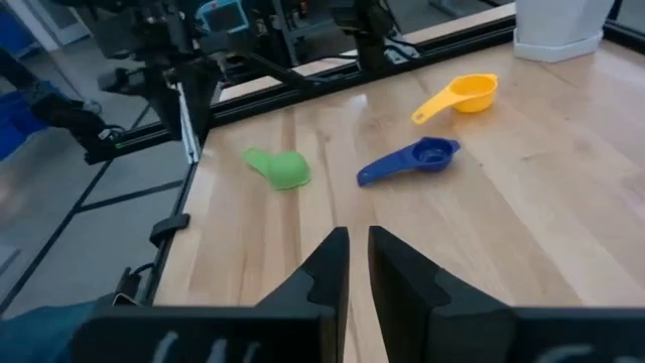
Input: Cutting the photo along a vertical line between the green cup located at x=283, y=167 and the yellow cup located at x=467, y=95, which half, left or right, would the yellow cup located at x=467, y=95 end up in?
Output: Right
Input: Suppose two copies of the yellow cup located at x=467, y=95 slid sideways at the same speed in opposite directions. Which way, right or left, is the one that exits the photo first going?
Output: Right
